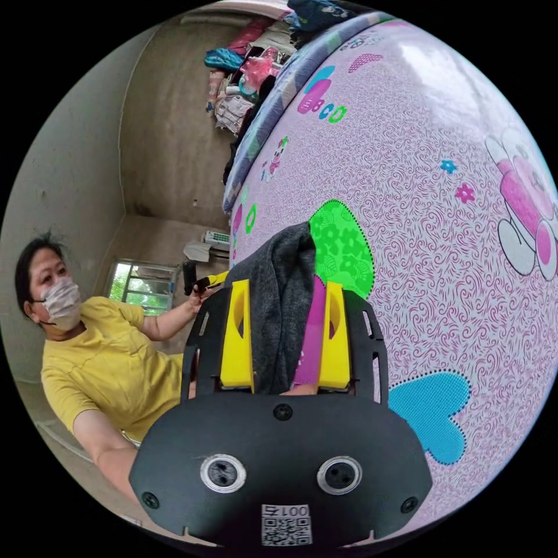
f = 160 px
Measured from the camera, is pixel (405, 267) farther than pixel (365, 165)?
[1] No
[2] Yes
[1] No
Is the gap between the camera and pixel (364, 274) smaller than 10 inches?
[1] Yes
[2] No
[1] Yes
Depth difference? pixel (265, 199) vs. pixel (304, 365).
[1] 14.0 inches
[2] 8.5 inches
[2] 8.5 inches
